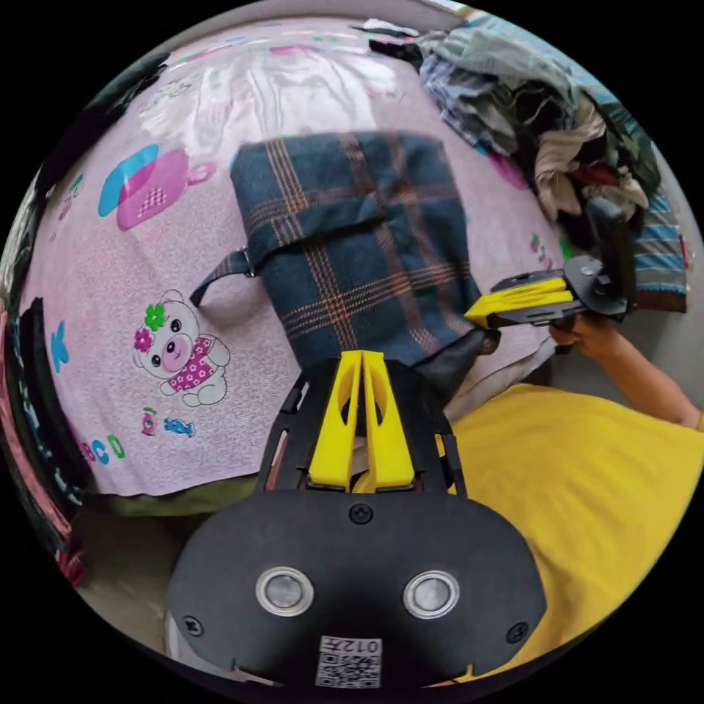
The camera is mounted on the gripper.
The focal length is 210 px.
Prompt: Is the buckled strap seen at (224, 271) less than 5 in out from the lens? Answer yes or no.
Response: No

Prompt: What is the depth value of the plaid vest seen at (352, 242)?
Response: About 222 mm

